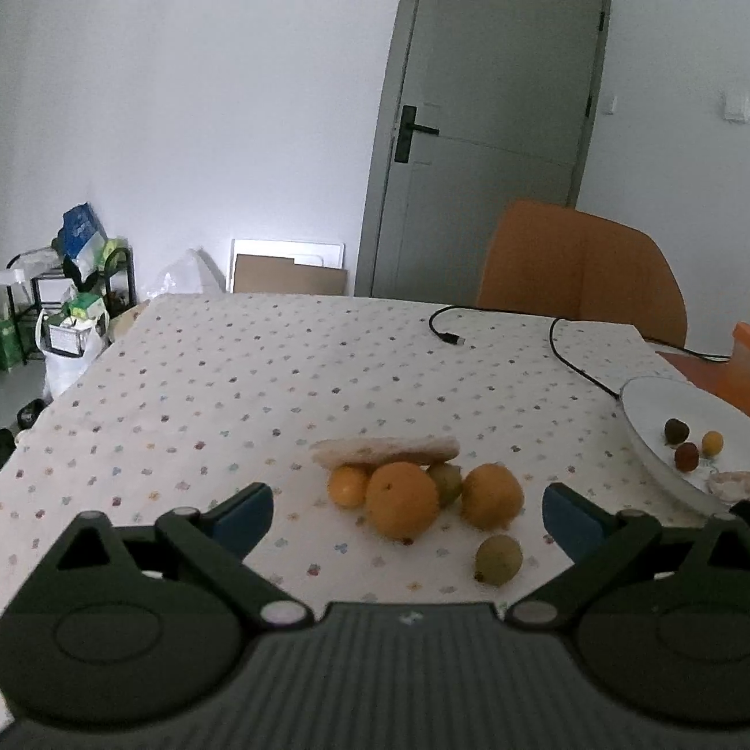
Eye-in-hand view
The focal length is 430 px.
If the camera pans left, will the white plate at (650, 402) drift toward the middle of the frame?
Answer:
no
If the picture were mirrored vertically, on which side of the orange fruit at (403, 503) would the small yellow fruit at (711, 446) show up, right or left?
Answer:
right
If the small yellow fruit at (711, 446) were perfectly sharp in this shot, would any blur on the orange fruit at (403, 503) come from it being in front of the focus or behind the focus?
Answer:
in front of the focus
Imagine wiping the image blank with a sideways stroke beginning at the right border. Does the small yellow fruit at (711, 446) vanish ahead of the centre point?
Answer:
yes
